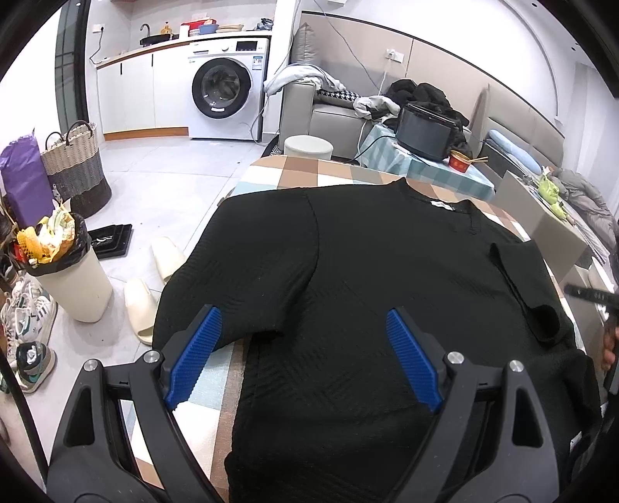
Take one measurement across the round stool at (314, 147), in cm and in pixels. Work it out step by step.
Real size ≈ 29.7 cm
Edge pixels: (283, 144), (333, 149)
Size in pixels = √((333 − 283)² + (149 − 144)²) = 50 px
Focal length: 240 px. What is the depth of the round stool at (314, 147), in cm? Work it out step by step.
Distance from the camera = focal length × real size / size in pixels = 240 × 29.7 / 50 = 142.6 cm
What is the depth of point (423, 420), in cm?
13.8
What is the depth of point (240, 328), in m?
0.19
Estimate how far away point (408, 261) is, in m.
0.29
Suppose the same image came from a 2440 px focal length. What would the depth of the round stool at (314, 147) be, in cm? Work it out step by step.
Distance from the camera = focal length × real size / size in pixels = 2440 × 29.7 / 50 = 1449.4 cm
